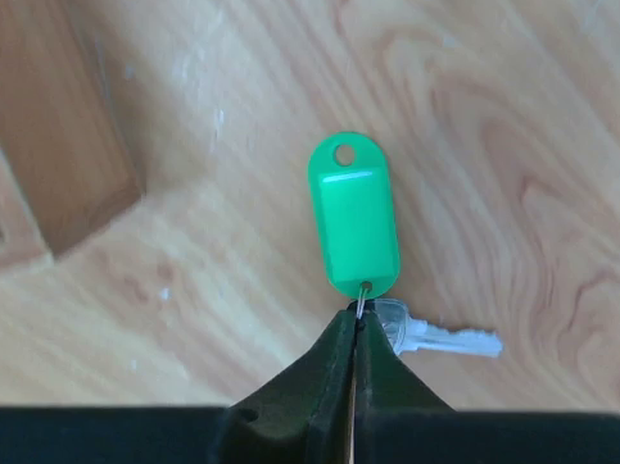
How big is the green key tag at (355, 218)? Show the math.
Real size ≈ 4.9 cm
Edge pixels: (341, 134), (369, 298)
Apparent size = √((369 − 341)² + (298 − 134)²) = 166 px
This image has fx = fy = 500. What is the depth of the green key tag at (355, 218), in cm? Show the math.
Distance from the camera = focal length × real size ÷ apparent size = 500 × 4.9 ÷ 166 = 14.8 cm
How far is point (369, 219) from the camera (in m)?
0.140
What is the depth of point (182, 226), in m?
0.143
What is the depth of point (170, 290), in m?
0.150
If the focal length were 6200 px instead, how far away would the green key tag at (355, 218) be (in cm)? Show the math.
Distance from the camera = focal length × real size ÷ apparent size = 6200 × 4.9 ÷ 166 = 183.0 cm
